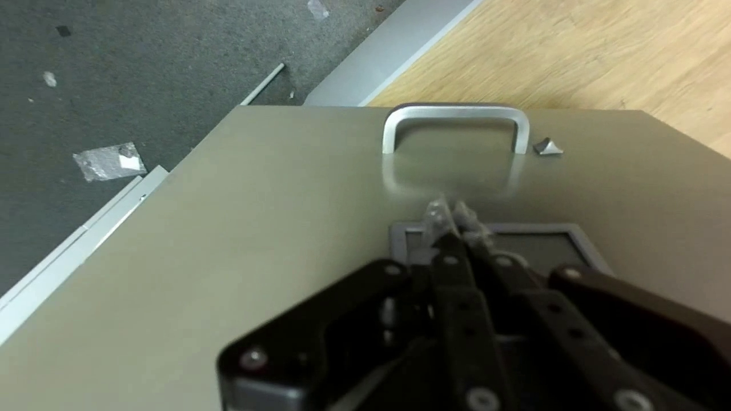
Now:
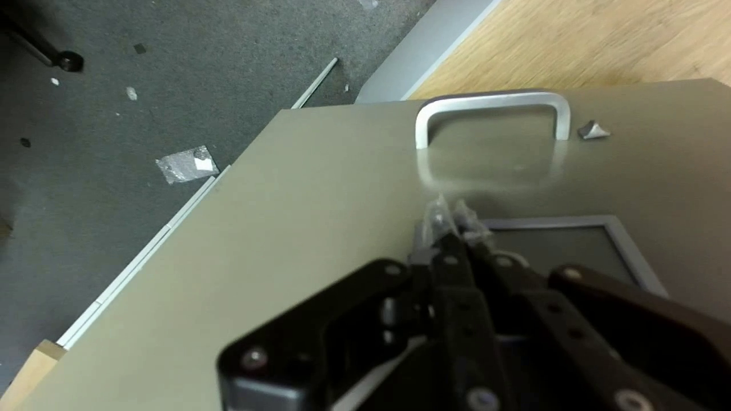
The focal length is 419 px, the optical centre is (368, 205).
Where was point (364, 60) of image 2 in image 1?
[311, 68]
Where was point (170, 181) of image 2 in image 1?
[89, 179]
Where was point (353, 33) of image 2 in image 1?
[302, 41]
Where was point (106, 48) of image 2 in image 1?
[23, 26]
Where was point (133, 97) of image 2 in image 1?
[52, 83]
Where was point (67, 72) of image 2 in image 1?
out of view
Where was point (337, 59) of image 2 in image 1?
[283, 65]
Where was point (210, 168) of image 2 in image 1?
[137, 167]
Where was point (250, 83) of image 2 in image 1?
[189, 80]
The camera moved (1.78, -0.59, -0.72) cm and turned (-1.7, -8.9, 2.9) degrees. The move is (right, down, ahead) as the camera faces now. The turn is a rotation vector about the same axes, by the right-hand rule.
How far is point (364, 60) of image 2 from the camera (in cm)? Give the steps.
Same point in image 1: (311, 68)
Lens distortion: small
With the camera's turn undone = (311, 68) rotated by (1.7, 8.9, -2.9) degrees = (369, 57)
Parallax in x = 369 − 364 = 5 px, too small to triangulate
Estimated depth ≈ 145.0 cm
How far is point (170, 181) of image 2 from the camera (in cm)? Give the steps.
Same point in image 1: (89, 179)
Lens distortion: small
With the camera's turn undone = (89, 179) rotated by (1.7, 8.9, -2.9) degrees = (173, 181)
Parallax in x = 173 − 170 = 3 px, too small to triangulate
Estimated depth ≈ 186.3 cm
